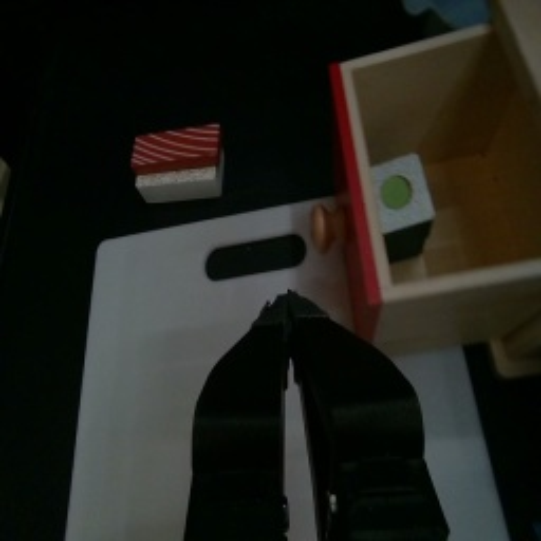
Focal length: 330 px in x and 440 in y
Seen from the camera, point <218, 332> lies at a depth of 253 millimeters.
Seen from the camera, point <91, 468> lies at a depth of 232 millimeters.
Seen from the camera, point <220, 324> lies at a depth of 255 millimeters.
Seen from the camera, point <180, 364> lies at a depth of 248 millimeters.
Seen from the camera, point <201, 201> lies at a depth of 295 millimeters.
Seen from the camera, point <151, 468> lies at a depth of 227 millimeters.
